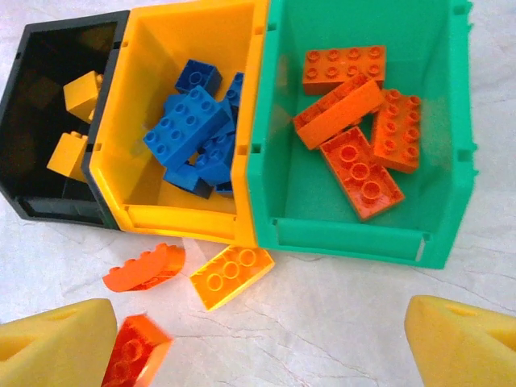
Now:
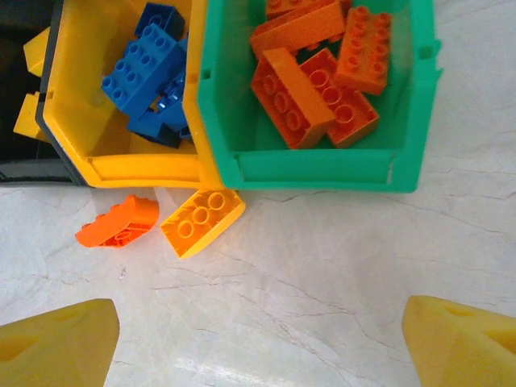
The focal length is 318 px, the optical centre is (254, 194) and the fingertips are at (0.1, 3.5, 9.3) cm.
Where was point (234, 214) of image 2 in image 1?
[263, 271]
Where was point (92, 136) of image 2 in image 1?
[129, 184]
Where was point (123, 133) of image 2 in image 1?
[156, 180]
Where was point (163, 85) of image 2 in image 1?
[202, 142]
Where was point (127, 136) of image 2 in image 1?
[159, 183]
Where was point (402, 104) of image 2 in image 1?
[433, 191]
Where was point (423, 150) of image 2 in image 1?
[454, 237]
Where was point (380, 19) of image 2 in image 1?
[410, 102]
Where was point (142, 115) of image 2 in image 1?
[179, 168]
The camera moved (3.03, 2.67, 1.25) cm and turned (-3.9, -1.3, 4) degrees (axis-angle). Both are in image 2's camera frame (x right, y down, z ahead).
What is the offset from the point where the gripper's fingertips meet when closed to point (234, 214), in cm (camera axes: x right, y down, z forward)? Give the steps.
In image 1: (263, 271)
Lens distortion: small
With the camera's turn undone = (263, 271) rotated by (3.9, 1.3, -4) degrees = (275, 247)
Parallax in x = 275 - 234 = 41 px
Pixels from centre = 275 - 254 = 21 px
Depth = (focal length * move right - pixels from centre * move ahead) / parallax = (318 * 3.03 - 21 * 1.25) / 41 = (963.54 - 26.25) / 41 = 937.29 / 41 = 22.9 cm
Right of the camera = (x - centre x) * depth / focal length = (234 - 254) * 22.9 / 318 = -1.4 cm
Down from the camera = (y - centre y) * depth / focal length = (214 - 194) * 22.9 / 318 = 1.4 cm
From the fingertips = (right, down, depth) - fingertips = (-1.4, 1.4, 22.9) - (0.1, 3.5, 9.3) = (-1.5, -2.1, 13.6) cm
Between the fingers? no
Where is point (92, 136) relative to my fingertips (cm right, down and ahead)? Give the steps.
In image 1: (129, 184)
Lens distortion: small
With the camera's turn undone = (129, 184) rotated by (3.9, 1.3, -4) degrees = (136, 171)
Parallax in x = 136 - 92 = 44 px
Pixels from centre = 136 - 254 = -118 px
Depth = (focal length * move right - pixels from centre * move ahead) / parallax = (318 * 3.03 - (-118) * 1.25) / 44 = (963.54 - (-147.5)) / 44 = 1111.04 / 44 = 25.3 cm
Right of the camera ~ -13.1 cm
Down from the camera ~ -4.6 cm
From the fingertips = (right, down, depth) - fingertips = (-13.1, -4.6, 25.3) - (0.1, 3.5, 9.3) = (-13.2, -8.1, 16.0) cm
Between the fingers? no
